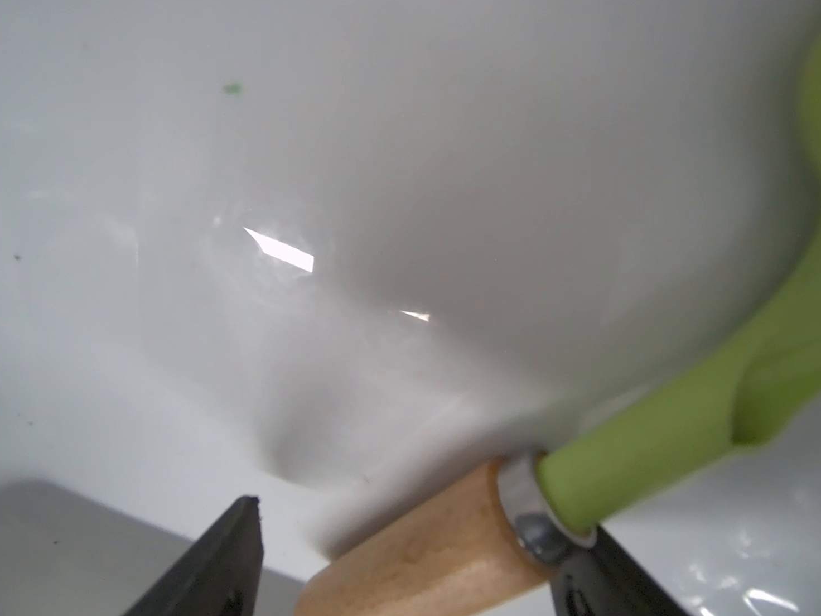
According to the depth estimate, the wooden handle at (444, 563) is 76 mm from the camera.
